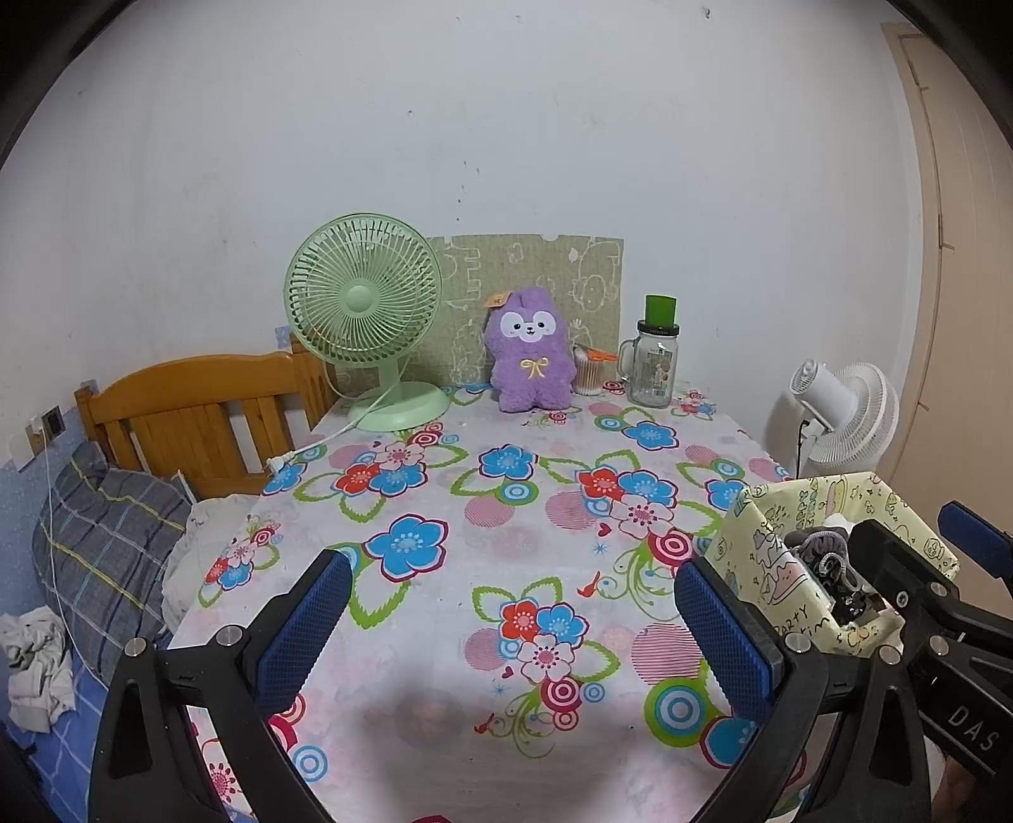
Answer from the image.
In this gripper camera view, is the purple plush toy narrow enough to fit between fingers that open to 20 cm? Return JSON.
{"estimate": true}

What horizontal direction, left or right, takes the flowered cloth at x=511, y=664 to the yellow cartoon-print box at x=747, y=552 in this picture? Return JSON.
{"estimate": "right"}

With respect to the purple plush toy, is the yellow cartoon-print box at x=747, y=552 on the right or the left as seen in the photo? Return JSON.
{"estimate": "right"}

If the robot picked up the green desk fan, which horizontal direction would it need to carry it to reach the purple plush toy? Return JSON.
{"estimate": "right"}

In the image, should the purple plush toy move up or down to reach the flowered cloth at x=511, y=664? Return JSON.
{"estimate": "down"}

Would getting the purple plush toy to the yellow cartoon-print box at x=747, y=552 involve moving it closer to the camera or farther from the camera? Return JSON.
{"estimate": "closer"}

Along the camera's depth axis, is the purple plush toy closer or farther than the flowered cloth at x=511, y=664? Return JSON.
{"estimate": "farther"}

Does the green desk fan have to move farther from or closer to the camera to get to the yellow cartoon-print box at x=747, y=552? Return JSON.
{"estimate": "closer"}

